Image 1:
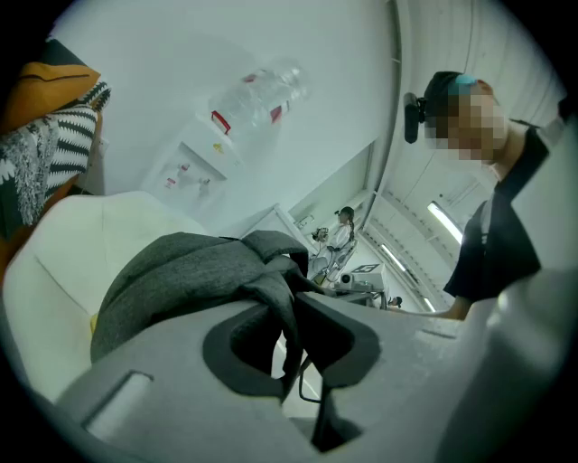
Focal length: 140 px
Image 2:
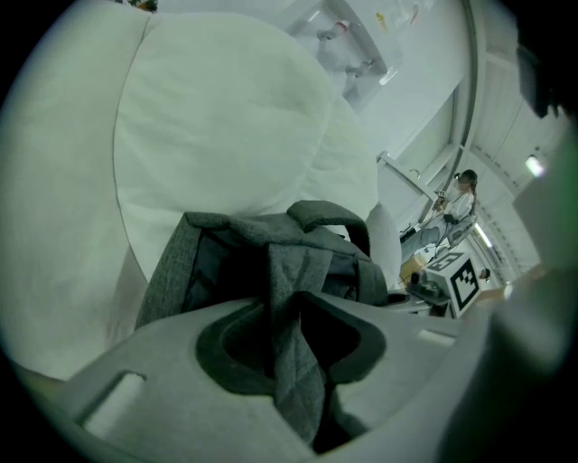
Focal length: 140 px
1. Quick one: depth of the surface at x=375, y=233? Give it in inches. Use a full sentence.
From the viewpoint of this photo, the surface at x=375, y=233 is 10.9 inches away.
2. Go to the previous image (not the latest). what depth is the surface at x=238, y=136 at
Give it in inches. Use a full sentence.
Seen from the camera, the surface at x=238, y=136 lies at a depth of 19.7 inches.
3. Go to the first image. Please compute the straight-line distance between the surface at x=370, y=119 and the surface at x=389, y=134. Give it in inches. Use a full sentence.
The surface at x=370, y=119 and the surface at x=389, y=134 sit about 30.0 inches from each other.
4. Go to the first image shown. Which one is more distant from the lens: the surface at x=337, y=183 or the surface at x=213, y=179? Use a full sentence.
Of the surface at x=337, y=183 and the surface at x=213, y=179, the one sitting further away is the surface at x=337, y=183.
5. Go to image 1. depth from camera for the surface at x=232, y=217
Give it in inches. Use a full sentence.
The z-distance from the camera to the surface at x=232, y=217 is 44.6 inches.
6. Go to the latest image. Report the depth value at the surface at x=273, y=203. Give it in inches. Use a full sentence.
The surface at x=273, y=203 appears at a camera distance of 5.3 inches.
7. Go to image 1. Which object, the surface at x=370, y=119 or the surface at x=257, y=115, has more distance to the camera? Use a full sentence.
Of the surface at x=370, y=119 and the surface at x=257, y=115, the one sitting further away is the surface at x=370, y=119.
